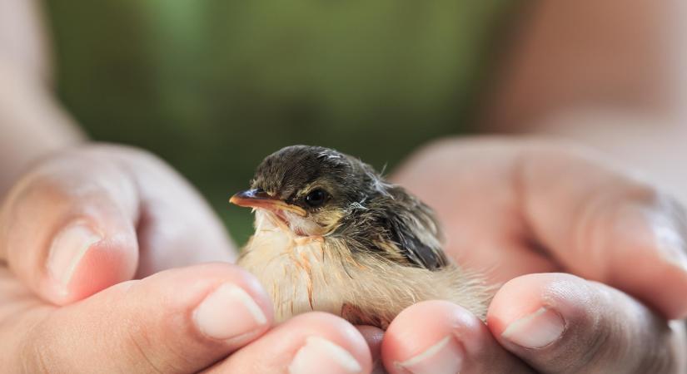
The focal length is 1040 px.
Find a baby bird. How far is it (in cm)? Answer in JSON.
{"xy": [347, 240], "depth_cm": 19.4}
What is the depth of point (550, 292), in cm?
17.9
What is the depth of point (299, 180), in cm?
19.6
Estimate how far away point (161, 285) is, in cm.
17.2
